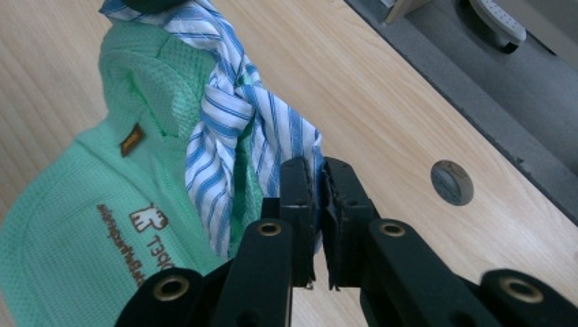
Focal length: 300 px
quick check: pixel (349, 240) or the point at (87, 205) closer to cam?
pixel (349, 240)
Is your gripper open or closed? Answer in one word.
Closed
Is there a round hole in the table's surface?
Yes, there is.
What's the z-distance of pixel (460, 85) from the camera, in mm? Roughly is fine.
1234 millimetres
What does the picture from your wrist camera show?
Black gripper fingers are at a blue and white striped strip of cloth tied in a knot on a mint green fabric item, which lies on a light wooden table.
